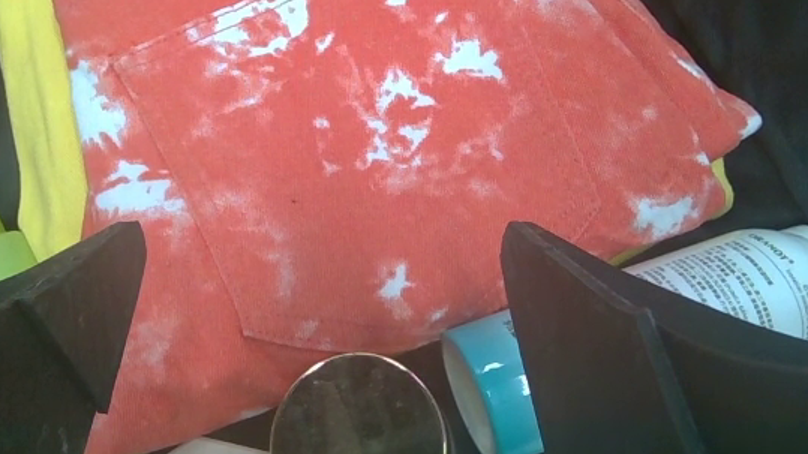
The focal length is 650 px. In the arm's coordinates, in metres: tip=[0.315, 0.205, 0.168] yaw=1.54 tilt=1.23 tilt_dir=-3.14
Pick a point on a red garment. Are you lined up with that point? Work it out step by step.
Red garment: at (378, 72)
Where the gripper would land, going straight down: (346, 287)
Error right in the image ≈ 0.014 m
Error up in the image ≈ 0.080 m
Image right, in the arm's axes = (cos(yaw), sin(yaw)) = (cos(1.54), sin(1.54)) = (0.031, 1.000)
Image up, in the arm's axes = (-sin(yaw), cos(yaw)) = (-1.000, 0.031)
Move = error right × image right + error up × image up = 0.014 × (0.031, 1.000) + 0.080 × (-1.000, 0.031) = (-0.080, 0.016) m
Goal = tip + move = (0.315, 0.205) + (-0.080, 0.016) = (0.235, 0.221) m
Length of the move = √((-0.080)² + 0.016²) = 0.082 m
Lined up (within 0.02 m)? 0.082 ≥ 0.02, so no
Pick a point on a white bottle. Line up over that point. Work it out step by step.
White bottle: at (775, 277)
Where the gripper would land, going straight down: (346, 287)
Error right in the image ≈ 0.138 m
Error up in the image ≈ -0.002 m
Image right, in the arm's axes = (cos(yaw), sin(yaw)) = (cos(1.54), sin(1.54)) = (0.031, 1.000)
Image up, in the arm's axes = (-sin(yaw), cos(yaw)) = (-1.000, 0.031)
Move = error right × image right + error up × image up = 0.138 × (0.031, 1.000) + (-0.002) × (-1.000, 0.031) = (0.006, 0.138) m
Goal = tip + move = (0.315, 0.205) + (0.006, 0.138) = (0.321, 0.343) m
Length of the move = √(0.006² + 0.138²) = 0.138 m
Already lined up (within 0.02 m)? 0.138 ≥ 0.02, so no
